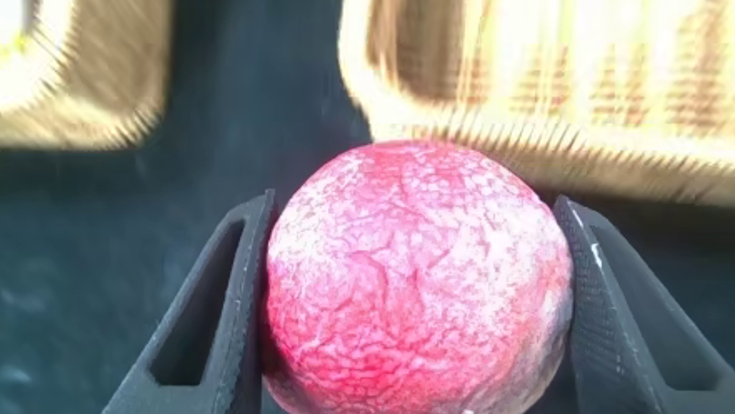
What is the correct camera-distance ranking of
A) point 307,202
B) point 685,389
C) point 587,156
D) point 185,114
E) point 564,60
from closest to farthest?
point 685,389 → point 307,202 → point 587,156 → point 564,60 → point 185,114

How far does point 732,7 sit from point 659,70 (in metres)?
0.04

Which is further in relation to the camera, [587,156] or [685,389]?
[587,156]

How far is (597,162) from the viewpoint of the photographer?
0.597 ft

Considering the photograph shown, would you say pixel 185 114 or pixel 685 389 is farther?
pixel 185 114

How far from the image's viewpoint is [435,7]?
229mm

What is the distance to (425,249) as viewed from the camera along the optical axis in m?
0.10

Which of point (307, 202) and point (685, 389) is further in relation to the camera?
point (307, 202)

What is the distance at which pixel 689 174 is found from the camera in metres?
0.19

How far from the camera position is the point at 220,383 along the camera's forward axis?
84 millimetres

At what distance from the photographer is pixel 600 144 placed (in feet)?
0.50

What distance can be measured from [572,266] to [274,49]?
170 millimetres

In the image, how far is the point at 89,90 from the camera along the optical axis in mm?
203

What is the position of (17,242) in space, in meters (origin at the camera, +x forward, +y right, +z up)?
(0.245, -0.159, -0.016)

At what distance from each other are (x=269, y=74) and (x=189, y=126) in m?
0.04

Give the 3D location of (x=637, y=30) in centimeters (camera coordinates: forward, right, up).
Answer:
(21.7, 10.7, 6.9)

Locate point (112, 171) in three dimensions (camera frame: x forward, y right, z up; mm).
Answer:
(243, -114, 16)

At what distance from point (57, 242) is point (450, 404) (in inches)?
8.44

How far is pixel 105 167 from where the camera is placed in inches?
9.57

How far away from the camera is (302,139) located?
0.23 meters

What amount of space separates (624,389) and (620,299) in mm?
17

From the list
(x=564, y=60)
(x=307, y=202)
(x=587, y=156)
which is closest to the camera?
(x=307, y=202)
